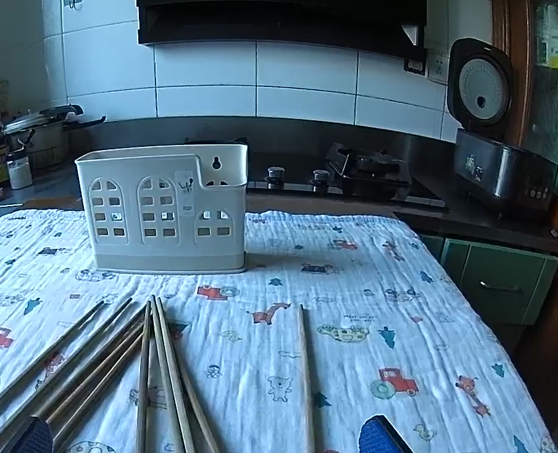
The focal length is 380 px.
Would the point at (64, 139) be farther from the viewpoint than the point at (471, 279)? yes
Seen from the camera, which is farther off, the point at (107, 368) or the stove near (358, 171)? the stove near (358, 171)
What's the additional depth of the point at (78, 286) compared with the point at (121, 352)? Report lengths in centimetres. 10.6cm
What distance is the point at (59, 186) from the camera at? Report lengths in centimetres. 86.1cm
